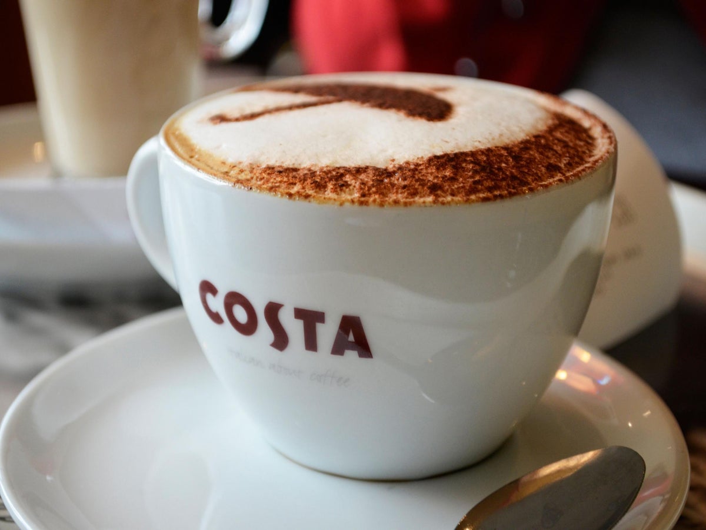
[request] Give me the range from the camera to the cup handle near (148,208). [cm]
[reply] 30.3
[request] Find which of the surface at (26,288) and the surface at (272,349) lies farther from the camera.
[reply] surface at (26,288)
[request] Depth estimate for the white ceramic cup, please. [cm]
[reply] 23.7
[request] Less than 17 cm from the camera: is that where the surface at (536,237) is?
[reply] No.
[request] Straight-line distance, the white ceramic cup near (374,308) to the cup handle near (148,208), in cm?
[reply] 9.3
[request] Depth of the surface at (403,327) from the viewer, in cm?
[reply] 24.0
[request] If you measured straight from the surface at (272,349) to the surface at (536,237) with a ruler, what would you get, in cm?
[reply] 6.5
